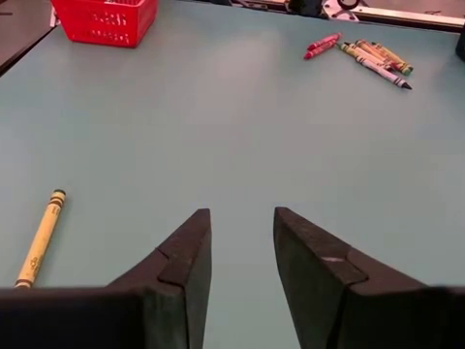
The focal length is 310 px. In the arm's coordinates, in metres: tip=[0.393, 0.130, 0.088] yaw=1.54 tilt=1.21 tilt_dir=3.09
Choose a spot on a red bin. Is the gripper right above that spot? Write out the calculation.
Red bin: pixel (105, 19)
Going straight down, the gripper lands at: (219, 332)
Offset right in the image ≈ -0.139 m
Offset up in the image ≈ 0.333 m
Image right, in the arm's axes = (cos(yaw), sin(yaw)) = (cos(1.54), sin(1.54)) = (0.031, 1.000)
Image up, in the arm's axes = (-sin(yaw), cos(yaw)) = (-1.000, 0.031)
Move = offset right · image right + offset up · image up = -0.139 · (0.031, 1.000) + 0.333 · (-1.000, 0.031) = (-0.337, -0.129) m
New position = tip + move = (0.393, 0.130) + (-0.337, -0.129) = (0.056, 0.001) m
Length of the move = √((-0.337)² + (-0.129)²) = 0.361 m
Lined up (within 0.02 m)? 0.361 ≥ 0.02, so no
